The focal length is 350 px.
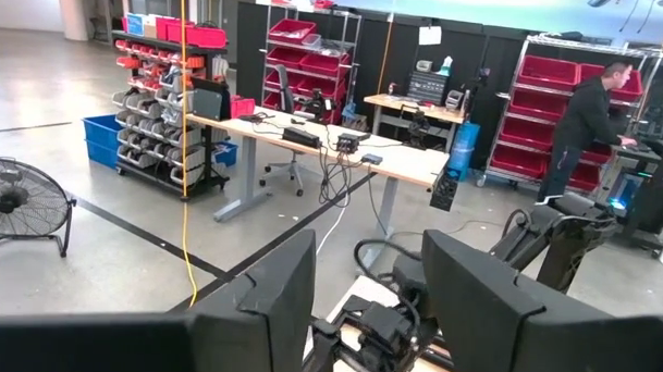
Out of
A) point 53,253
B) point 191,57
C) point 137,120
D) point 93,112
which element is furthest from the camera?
point 93,112

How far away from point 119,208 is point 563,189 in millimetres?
3988

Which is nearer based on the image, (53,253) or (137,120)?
(53,253)

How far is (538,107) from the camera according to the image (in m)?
3.980

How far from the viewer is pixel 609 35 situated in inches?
155.10

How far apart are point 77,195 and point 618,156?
193.41 inches

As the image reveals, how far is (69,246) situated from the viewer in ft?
7.284

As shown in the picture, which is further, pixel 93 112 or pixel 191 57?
pixel 93 112

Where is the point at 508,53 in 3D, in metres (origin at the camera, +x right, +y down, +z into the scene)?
(2.132, -1.588, 4.155)

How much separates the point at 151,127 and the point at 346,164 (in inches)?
68.13

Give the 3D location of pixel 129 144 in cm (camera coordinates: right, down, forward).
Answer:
(-173.2, -35.8, 303.7)

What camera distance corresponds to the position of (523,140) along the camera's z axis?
4050mm

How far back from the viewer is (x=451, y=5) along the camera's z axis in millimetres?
4531

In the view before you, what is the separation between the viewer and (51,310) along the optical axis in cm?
175.9

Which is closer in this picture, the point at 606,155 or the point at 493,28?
the point at 606,155

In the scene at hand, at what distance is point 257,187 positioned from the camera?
3331mm

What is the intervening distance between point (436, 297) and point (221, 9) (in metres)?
6.177

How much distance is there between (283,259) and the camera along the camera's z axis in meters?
0.083

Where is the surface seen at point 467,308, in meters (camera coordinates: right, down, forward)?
(0.030, 0.027, 0.076)

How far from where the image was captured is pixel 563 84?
3.803m

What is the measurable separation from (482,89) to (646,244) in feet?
7.599

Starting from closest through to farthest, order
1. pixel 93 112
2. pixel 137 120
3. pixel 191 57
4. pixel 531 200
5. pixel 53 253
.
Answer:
pixel 53 253
pixel 191 57
pixel 137 120
pixel 531 200
pixel 93 112

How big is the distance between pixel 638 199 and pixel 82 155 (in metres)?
5.336
